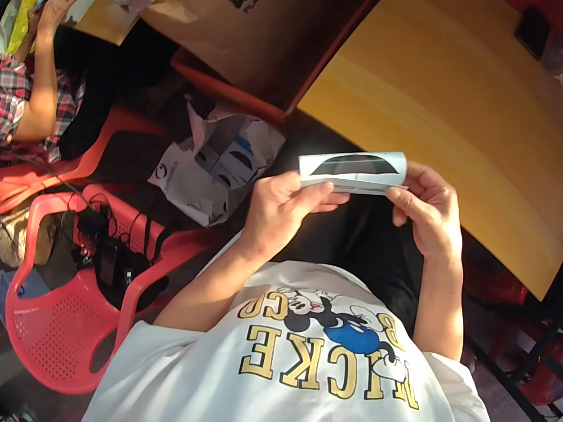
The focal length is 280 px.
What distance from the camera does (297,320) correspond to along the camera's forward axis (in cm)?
27.2

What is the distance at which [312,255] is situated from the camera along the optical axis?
1.686 ft

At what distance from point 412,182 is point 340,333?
0.629 feet

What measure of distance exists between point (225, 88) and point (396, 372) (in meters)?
0.711

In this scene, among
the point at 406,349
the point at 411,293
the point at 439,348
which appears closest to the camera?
the point at 406,349

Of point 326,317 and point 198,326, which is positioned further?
point 198,326

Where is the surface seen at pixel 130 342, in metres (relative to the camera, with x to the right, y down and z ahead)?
(-0.180, 0.150, 0.261)

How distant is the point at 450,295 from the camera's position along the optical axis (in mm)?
294

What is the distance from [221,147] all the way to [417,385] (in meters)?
0.837

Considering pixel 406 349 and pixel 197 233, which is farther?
pixel 197 233

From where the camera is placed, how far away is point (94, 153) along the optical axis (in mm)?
690

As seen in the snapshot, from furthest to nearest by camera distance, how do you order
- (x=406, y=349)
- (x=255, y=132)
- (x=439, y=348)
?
(x=255, y=132) → (x=439, y=348) → (x=406, y=349)

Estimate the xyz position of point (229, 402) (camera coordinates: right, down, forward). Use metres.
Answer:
(-0.043, 0.145, 0.172)

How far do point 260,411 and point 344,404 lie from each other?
7.7 centimetres

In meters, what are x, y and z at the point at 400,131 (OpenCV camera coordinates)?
(0.171, -0.117, 0.363)

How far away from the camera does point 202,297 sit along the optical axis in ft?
1.037

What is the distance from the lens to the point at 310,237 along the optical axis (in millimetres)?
515

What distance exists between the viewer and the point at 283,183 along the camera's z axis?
0.932 feet

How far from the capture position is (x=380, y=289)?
1.421 ft

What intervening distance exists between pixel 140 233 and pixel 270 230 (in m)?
0.563

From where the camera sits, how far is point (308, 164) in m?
0.289

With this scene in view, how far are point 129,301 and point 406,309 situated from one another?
0.547 m
